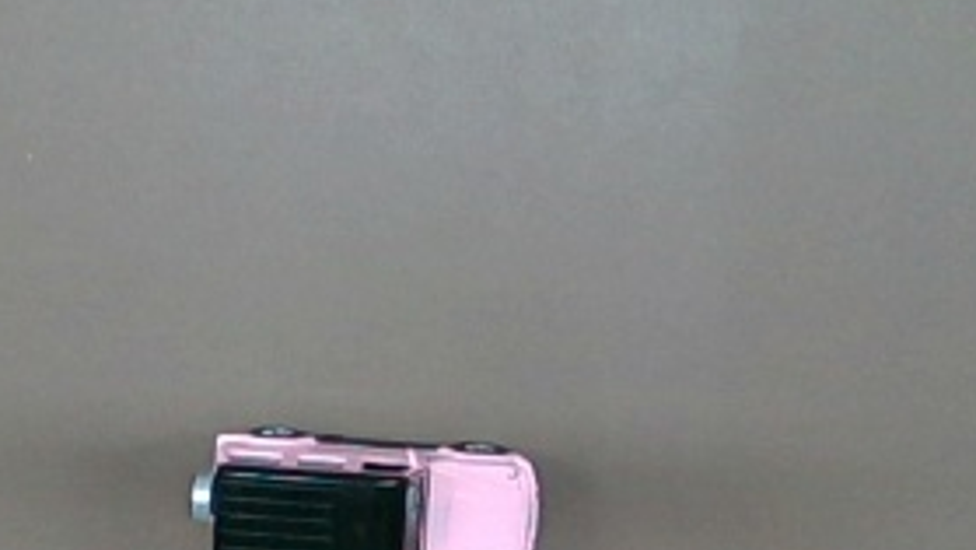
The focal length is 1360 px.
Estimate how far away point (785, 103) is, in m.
0.52
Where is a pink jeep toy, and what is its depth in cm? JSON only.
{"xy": [309, 509], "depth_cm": 49.4}
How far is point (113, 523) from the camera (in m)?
0.56
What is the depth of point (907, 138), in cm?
51.5
